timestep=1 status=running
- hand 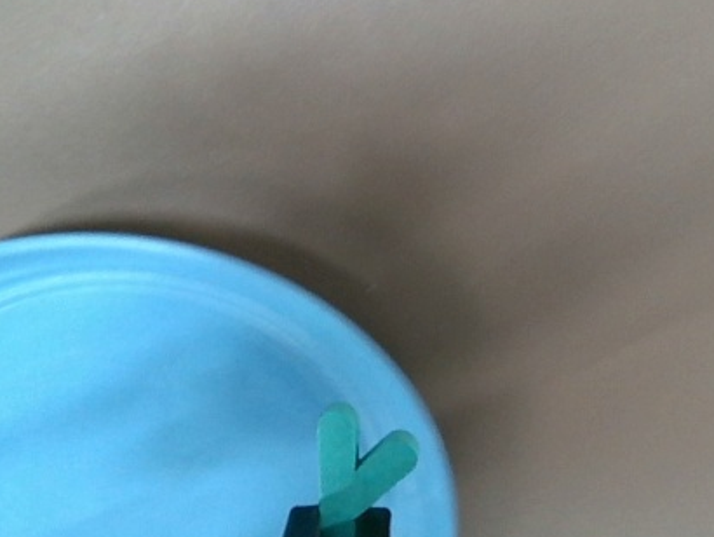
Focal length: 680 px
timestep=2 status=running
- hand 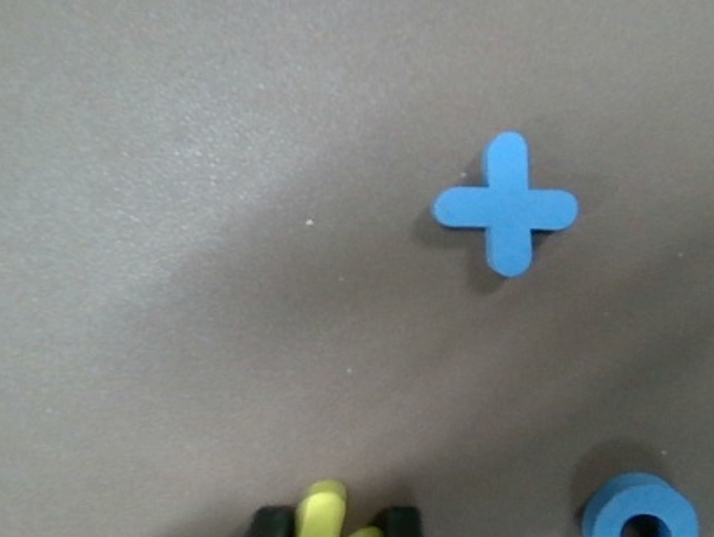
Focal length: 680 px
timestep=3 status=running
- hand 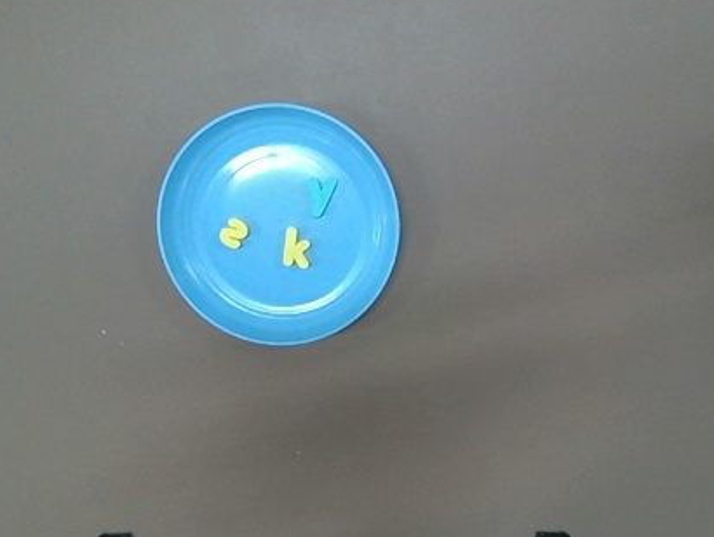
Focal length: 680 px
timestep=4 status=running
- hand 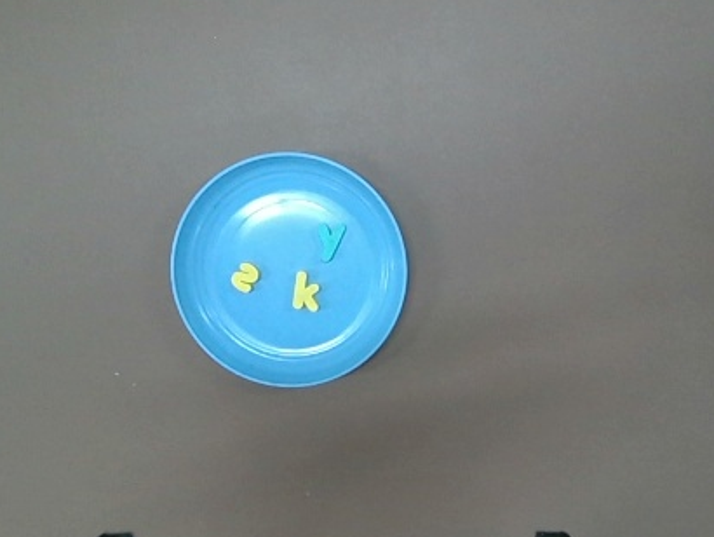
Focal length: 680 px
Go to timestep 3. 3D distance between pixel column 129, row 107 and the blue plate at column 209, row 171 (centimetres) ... 8.5
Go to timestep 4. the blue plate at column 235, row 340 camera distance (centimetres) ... 58.7
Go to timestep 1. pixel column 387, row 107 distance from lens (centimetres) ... 18.8
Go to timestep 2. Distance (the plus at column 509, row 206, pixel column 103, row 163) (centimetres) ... 8.9
